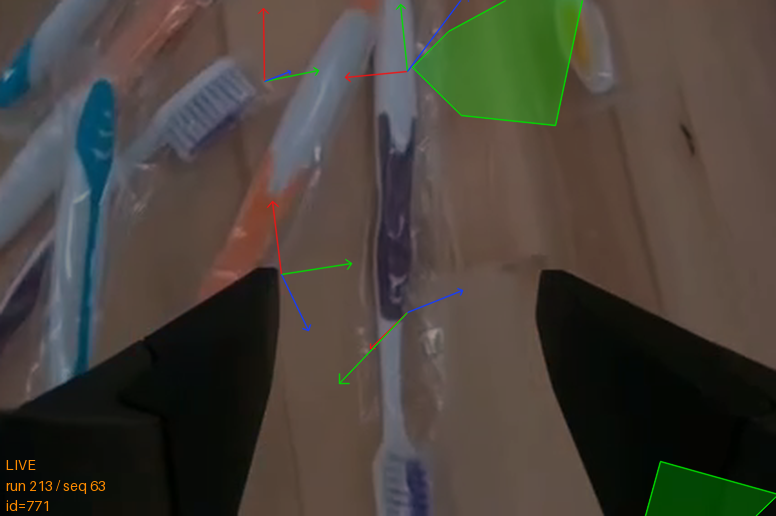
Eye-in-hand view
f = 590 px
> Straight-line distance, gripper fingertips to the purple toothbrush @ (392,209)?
74 mm
